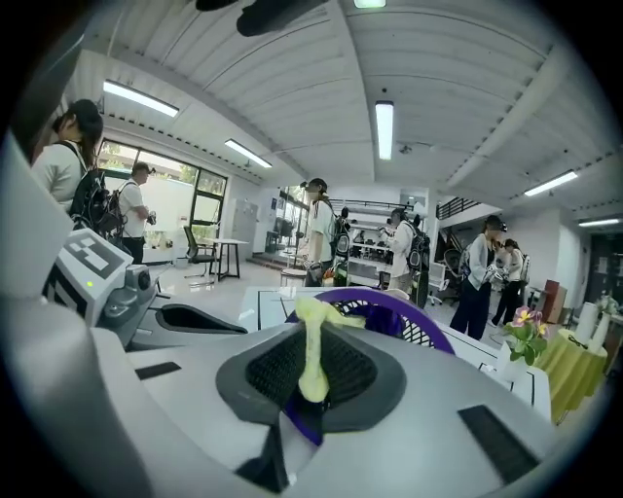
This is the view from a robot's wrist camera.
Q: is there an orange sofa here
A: No.
Q: Any cloth in view?
A: Yes.
